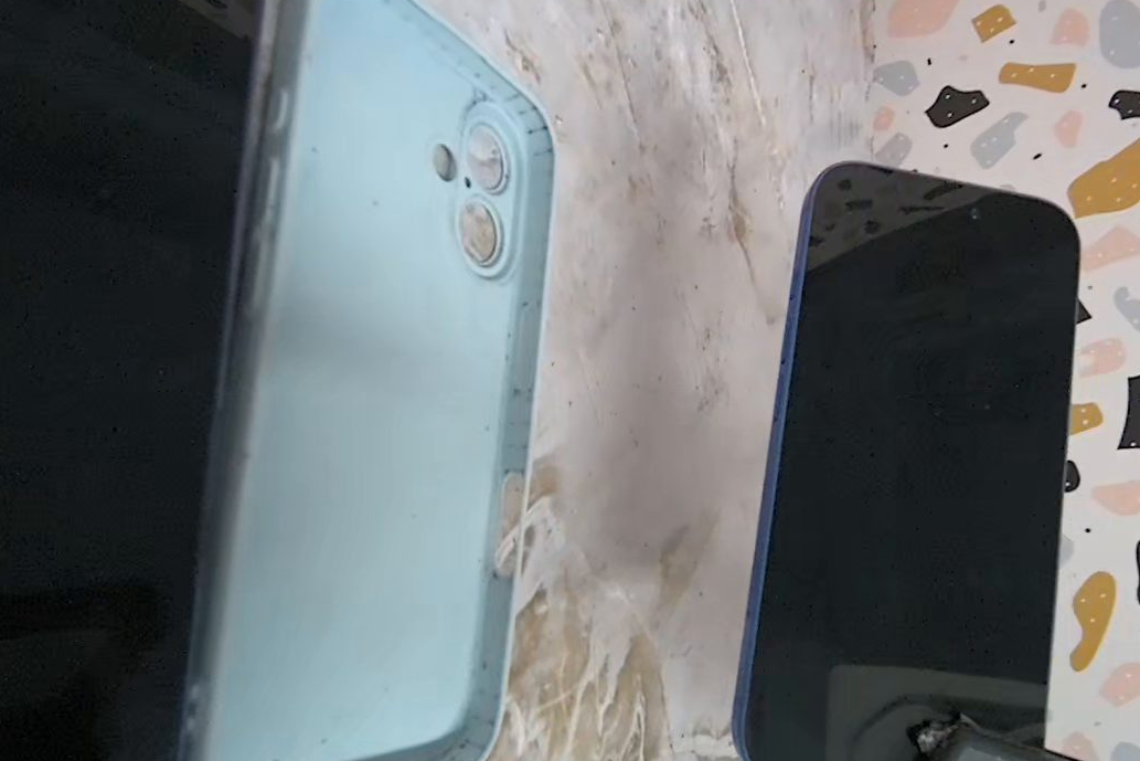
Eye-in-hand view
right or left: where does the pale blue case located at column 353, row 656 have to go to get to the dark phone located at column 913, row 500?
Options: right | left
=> right
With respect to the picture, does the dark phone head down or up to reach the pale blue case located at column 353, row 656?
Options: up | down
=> down
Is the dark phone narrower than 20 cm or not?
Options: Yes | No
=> Yes
